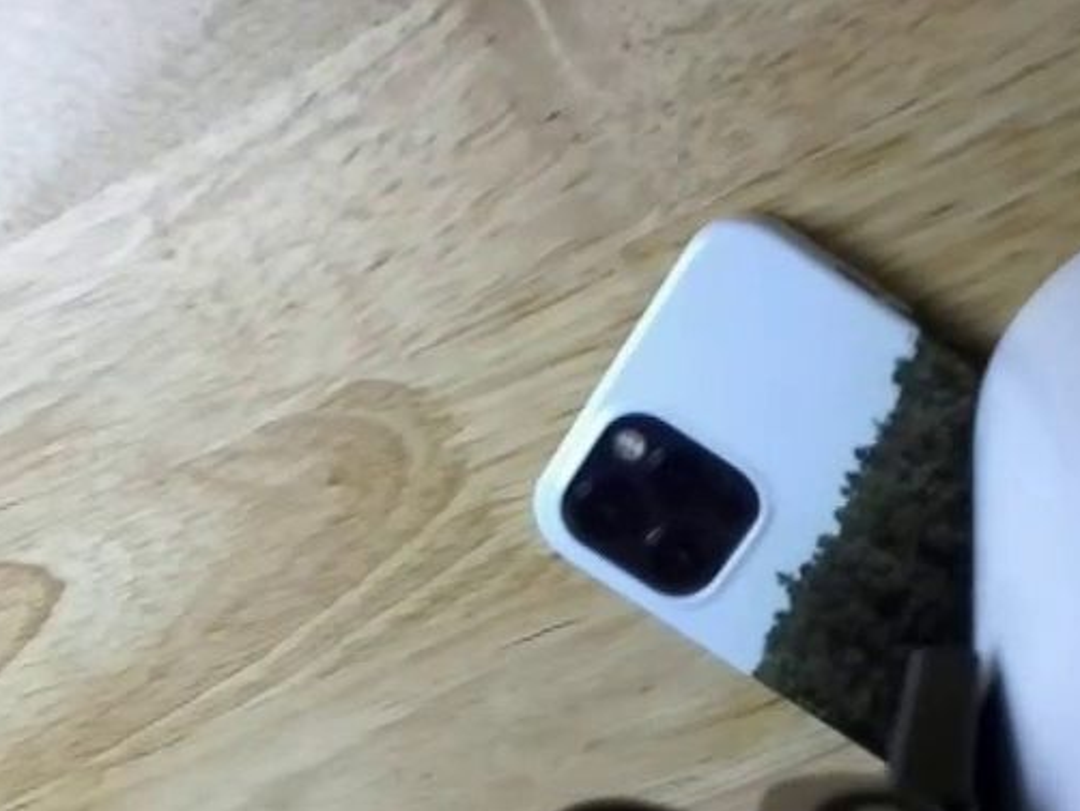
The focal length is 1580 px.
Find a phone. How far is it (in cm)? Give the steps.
Position in the image: (756, 480)
Edge pixels: (698, 643), (908, 317)
Size in pixels = √((908 − 698)² + (643 − 317)²) = 388 px
Real size ≈ 7.3 cm
Distance from the camera = focal length × real size / size in pixels = 1580 × 7.3 / 388 = 29.7 cm
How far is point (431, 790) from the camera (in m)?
0.333
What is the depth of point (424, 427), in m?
0.296
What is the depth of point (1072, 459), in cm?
17.5
